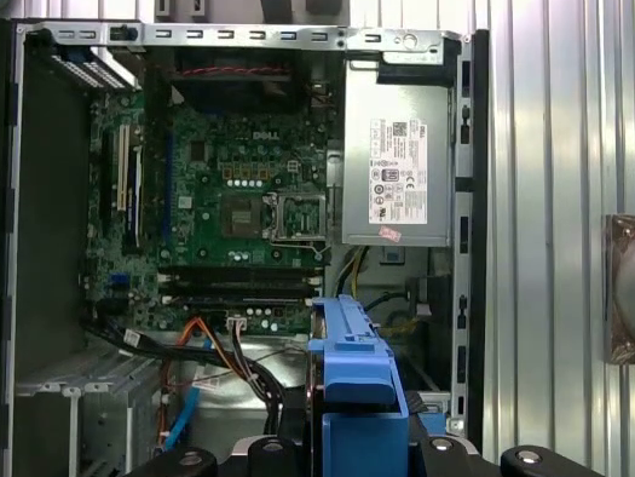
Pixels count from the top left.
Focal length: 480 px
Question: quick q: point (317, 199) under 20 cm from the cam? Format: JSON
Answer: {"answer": false}

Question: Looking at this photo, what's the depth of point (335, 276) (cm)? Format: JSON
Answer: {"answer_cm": 49}

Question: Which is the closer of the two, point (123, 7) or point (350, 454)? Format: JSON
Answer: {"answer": "point (350, 454)"}

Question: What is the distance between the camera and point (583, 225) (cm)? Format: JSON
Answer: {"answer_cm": 51}

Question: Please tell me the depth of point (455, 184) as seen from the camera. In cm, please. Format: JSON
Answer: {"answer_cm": 34}

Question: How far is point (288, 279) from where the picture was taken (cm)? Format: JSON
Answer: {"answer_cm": 48}

